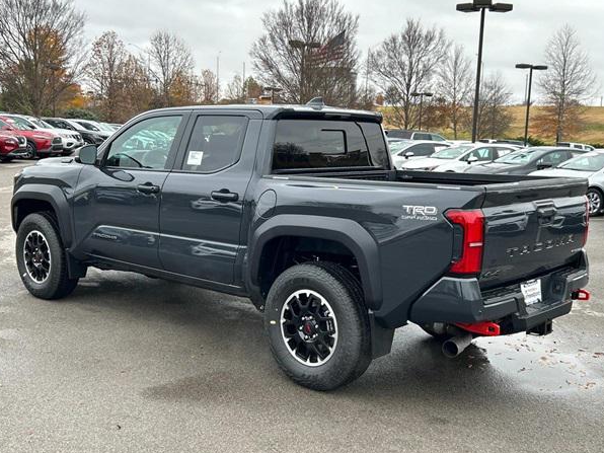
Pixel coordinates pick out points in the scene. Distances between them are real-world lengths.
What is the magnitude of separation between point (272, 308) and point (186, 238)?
0.98 metres

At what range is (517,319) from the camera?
3754 mm

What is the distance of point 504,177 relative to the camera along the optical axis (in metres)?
4.92

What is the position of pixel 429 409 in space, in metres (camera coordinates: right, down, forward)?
(0.79, 1.15, 3.90)

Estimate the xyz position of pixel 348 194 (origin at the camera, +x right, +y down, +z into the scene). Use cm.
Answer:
(29, -20, 392)

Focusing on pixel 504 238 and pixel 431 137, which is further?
pixel 431 137

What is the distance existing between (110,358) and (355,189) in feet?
7.30

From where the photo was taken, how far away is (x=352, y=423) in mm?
3679

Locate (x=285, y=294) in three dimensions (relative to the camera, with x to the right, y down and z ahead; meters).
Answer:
(-0.11, 0.46, 4.21)

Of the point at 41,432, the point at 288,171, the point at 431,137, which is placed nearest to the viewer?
the point at 41,432

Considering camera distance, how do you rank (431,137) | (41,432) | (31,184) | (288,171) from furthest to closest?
(431,137) > (31,184) > (288,171) > (41,432)

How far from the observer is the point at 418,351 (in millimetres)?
4998

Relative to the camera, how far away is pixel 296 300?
165 inches

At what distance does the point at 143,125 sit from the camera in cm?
544

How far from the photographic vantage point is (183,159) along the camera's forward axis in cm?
499

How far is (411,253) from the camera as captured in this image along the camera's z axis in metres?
3.62

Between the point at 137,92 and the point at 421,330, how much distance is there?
40.6 meters

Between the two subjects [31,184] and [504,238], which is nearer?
[504,238]

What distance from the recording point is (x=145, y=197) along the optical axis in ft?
16.8

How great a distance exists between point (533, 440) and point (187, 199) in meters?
2.89

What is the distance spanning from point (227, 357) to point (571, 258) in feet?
8.48

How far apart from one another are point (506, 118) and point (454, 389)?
4594 cm

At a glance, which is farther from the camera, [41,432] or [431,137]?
[431,137]
